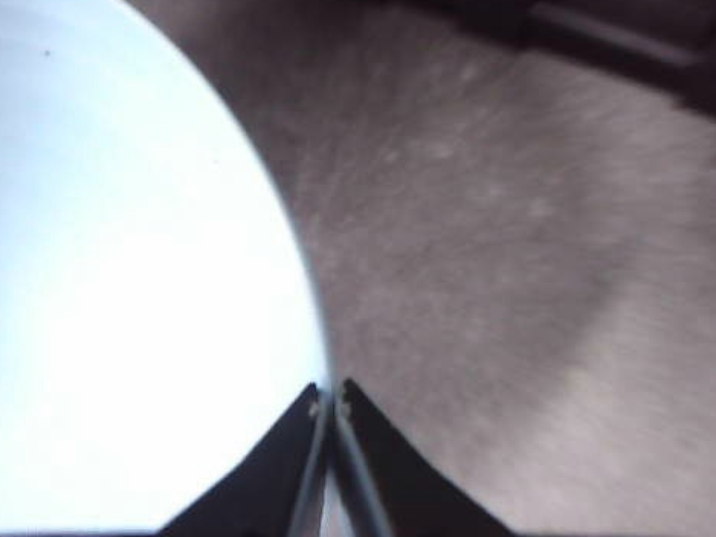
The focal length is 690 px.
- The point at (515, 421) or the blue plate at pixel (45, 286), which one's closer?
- The blue plate at pixel (45, 286) is closer.
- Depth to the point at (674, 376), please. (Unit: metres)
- It's 0.221 metres away.
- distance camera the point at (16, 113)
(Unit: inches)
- Somewhere near 6.7 inches.
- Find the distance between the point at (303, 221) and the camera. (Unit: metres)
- It's roughly 0.259 metres from the lens.
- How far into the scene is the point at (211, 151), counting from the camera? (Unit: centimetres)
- Depth: 15.9 centimetres.
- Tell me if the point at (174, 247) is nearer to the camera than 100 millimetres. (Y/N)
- N
